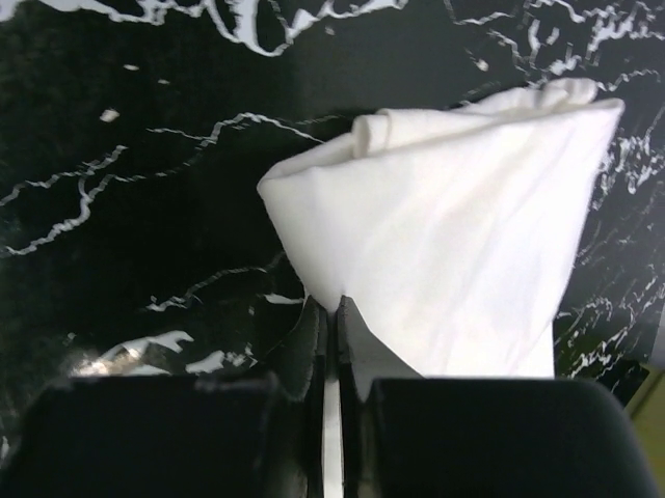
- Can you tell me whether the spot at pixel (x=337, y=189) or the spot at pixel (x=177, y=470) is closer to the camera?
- the spot at pixel (x=177, y=470)
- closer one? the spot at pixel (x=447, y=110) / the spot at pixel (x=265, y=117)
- the spot at pixel (x=265, y=117)
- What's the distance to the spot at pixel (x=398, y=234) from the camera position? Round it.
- 0.17 metres
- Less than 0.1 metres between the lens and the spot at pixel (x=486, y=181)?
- nope
